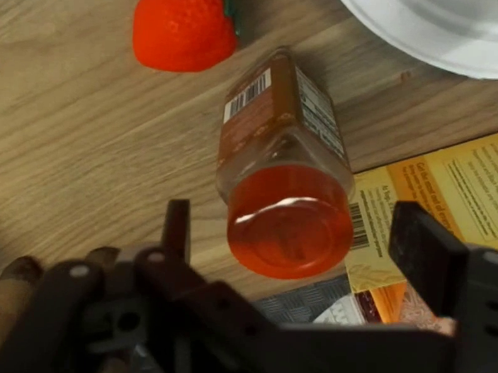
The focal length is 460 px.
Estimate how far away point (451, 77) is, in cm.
23.2
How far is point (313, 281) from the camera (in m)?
0.331
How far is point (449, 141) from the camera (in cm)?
25.4
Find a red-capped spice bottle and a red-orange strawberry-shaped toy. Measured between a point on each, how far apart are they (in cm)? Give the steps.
Red-capped spice bottle: at (283, 136), depth ≈ 17.0 cm
Red-orange strawberry-shaped toy: at (184, 21), depth ≈ 18.6 cm
Offset across the image ≈ 6.0 cm
Depth offset = 18.6 − 17.0 = 1.6 cm
Straight-line distance = √(offset across the image² + depth offset²) = √(6.0² + 1.6²) = 6.2 cm
